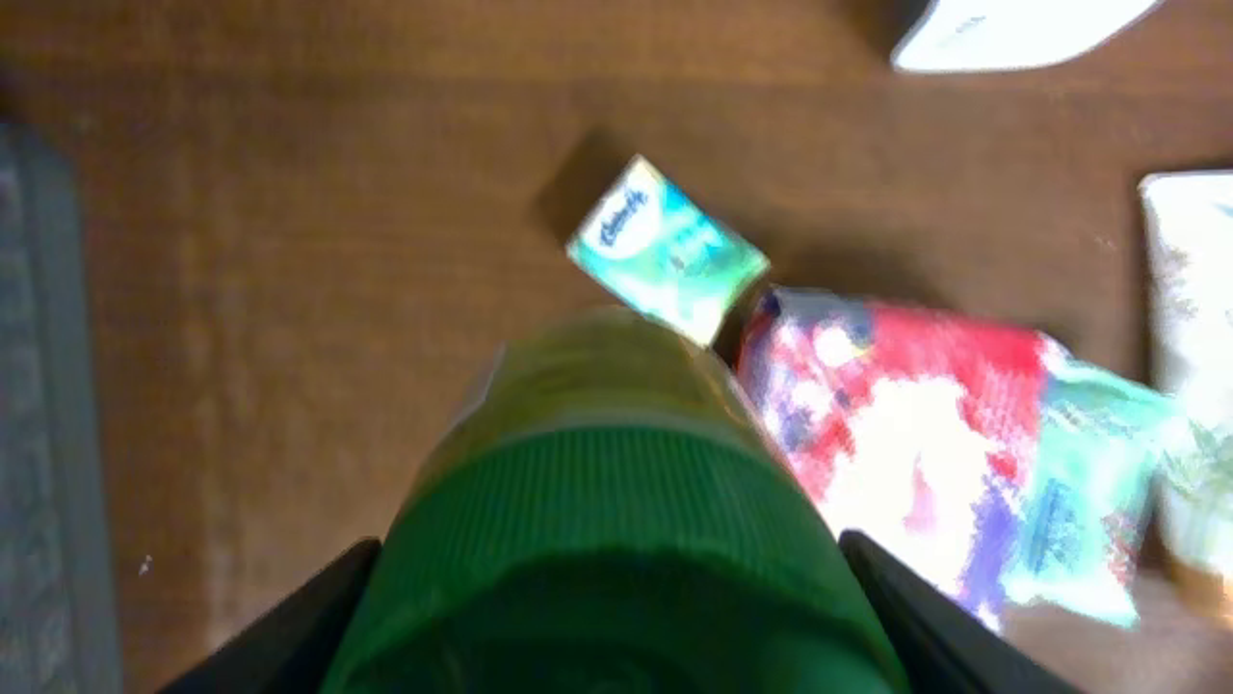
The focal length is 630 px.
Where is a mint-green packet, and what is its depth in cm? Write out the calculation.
Position in the image: (657, 251)
Edges: (598, 202), (730, 306)
Apparent span = sqrt((730 - 598)^2 + (306 - 202)^2) = 168 px
True span: about 7.2 cm
Distance from the camera = focal length * true span / apparent span = 630 * 7.2 / 168 = 27.0 cm
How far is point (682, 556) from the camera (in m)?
0.062
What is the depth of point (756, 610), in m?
0.062
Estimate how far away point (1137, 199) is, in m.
0.308
